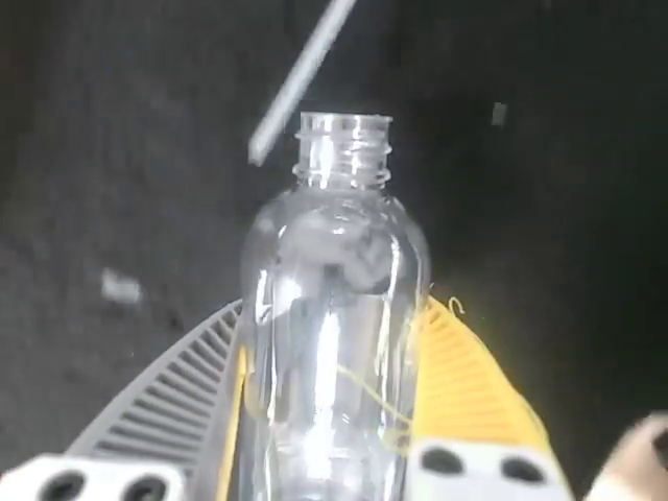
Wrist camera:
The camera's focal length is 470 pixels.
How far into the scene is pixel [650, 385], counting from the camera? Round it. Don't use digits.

Fourteen centimetres

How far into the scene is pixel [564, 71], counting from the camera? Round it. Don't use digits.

Twelve centimetres

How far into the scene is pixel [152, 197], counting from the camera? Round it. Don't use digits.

Sixteen centimetres

